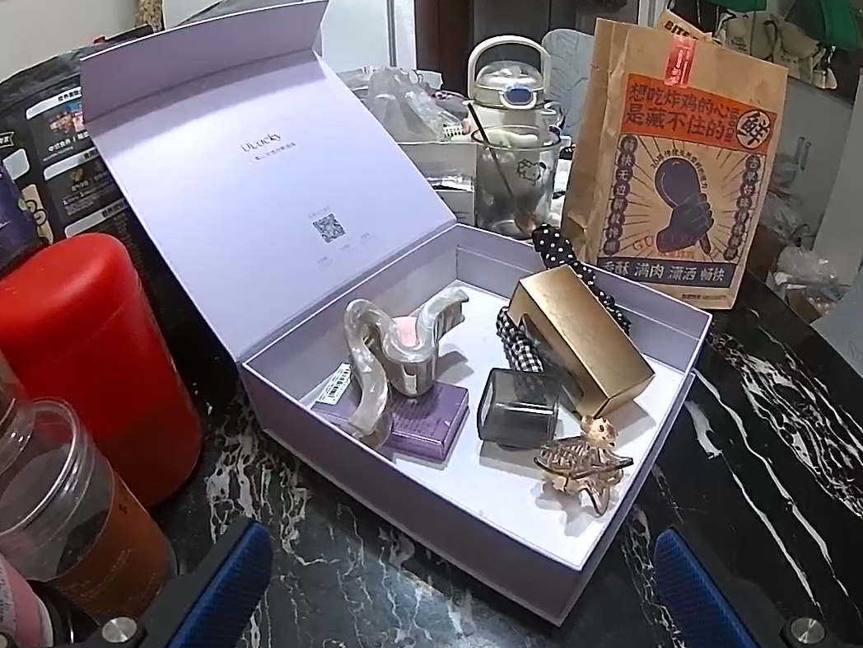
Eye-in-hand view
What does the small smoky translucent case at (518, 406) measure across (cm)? It measures about 4.5 cm.
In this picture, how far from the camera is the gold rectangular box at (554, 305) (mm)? Approximately 319 mm.
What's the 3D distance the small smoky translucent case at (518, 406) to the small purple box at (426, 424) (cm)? It's about 5.6 cm.
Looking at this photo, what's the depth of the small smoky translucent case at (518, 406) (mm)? I'd say 286 mm.
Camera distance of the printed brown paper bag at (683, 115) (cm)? It's 30.5 cm away.
